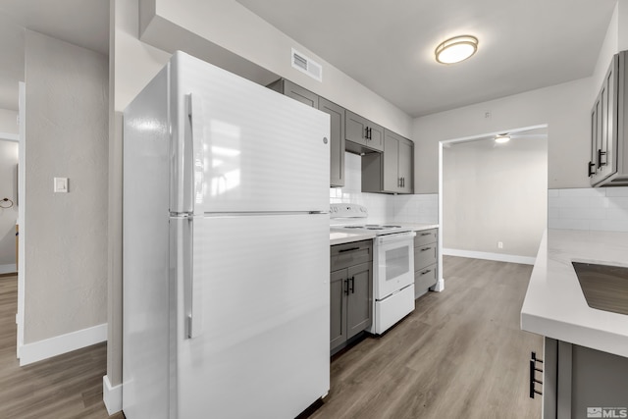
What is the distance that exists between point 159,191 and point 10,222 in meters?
5.26

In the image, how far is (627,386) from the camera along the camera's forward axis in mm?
561

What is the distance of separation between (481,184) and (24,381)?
7.06 metres

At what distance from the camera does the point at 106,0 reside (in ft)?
5.97

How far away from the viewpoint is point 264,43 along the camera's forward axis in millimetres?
2049

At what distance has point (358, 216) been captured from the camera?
3.39 metres

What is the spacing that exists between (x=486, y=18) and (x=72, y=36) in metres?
3.24

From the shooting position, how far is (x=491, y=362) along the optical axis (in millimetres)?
2059

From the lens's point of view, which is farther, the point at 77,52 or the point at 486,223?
the point at 486,223

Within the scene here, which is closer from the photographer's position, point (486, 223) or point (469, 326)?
point (469, 326)

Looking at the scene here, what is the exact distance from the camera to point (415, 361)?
207 centimetres

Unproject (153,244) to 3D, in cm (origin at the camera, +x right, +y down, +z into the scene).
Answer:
(-70, 15, 119)

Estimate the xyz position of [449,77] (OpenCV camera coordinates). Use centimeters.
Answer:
(146, -142, 294)

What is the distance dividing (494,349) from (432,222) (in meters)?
1.94

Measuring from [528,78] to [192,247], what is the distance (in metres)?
3.70

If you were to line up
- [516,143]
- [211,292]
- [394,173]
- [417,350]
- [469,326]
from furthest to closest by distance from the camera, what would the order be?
[516,143] → [394,173] → [469,326] → [417,350] → [211,292]

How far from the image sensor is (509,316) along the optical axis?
289cm

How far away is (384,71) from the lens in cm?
287

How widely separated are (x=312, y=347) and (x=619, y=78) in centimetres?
246

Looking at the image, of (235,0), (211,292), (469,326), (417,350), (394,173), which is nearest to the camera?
(211,292)

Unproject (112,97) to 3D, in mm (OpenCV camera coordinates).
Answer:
(-1160, -644, 1574)

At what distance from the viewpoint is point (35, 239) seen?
2.16m
